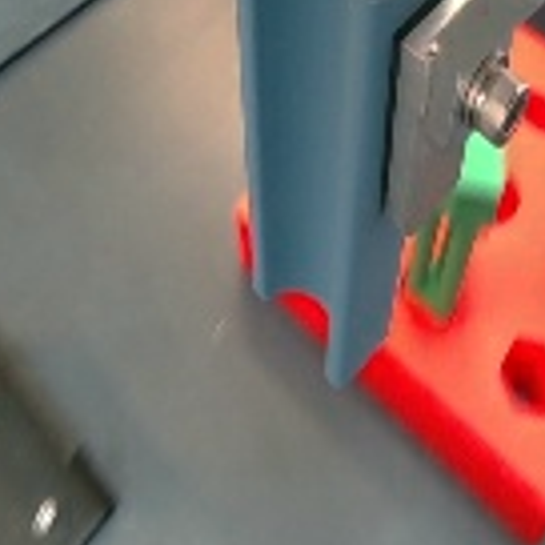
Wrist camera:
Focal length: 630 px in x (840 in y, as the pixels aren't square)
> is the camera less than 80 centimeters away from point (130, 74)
yes
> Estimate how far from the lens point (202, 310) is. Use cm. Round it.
about 43 centimeters
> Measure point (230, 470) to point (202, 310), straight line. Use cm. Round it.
about 9 centimeters
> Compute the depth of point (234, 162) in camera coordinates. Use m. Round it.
about 0.48 meters
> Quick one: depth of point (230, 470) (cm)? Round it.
about 38 centimeters
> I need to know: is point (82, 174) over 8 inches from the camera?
yes
